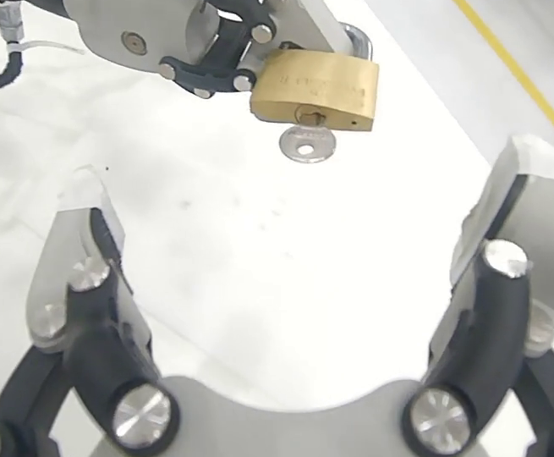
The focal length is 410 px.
lock (x, y)	[315, 89]
est. distance the spot at [394, 84] to the spot at [25, 58]	0.369 meters
